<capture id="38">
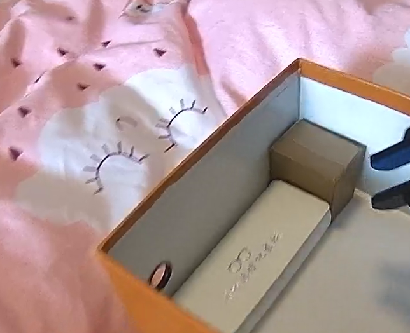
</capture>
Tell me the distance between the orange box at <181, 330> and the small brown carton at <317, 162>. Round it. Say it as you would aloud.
Eighteen centimetres.
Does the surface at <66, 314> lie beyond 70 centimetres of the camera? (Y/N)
N.
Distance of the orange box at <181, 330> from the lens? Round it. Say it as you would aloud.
Twenty-three centimetres.
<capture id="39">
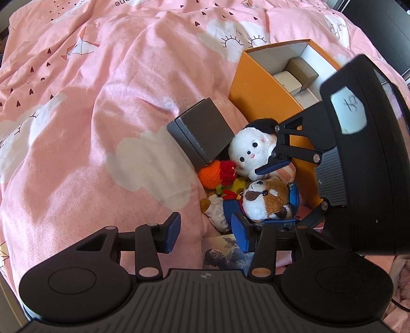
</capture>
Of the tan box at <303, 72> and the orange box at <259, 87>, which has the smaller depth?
The orange box.
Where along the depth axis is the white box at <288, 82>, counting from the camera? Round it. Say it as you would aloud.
Thirty-five centimetres.
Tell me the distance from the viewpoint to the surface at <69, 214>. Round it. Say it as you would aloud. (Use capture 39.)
Fourteen centimetres.
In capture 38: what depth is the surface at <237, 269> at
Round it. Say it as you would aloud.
Thirty-three centimetres.
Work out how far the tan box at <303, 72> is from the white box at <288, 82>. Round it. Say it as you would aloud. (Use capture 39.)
Four centimetres.
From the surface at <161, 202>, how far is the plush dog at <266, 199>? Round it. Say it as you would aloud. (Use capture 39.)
Twelve centimetres.
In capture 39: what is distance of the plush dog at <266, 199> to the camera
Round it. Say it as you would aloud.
Twenty-one centimetres.
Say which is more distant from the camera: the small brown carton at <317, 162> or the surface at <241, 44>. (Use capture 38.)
The surface at <241, 44>.
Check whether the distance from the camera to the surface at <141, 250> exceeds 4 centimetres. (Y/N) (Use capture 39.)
Y.
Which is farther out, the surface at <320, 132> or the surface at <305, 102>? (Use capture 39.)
The surface at <305, 102>.
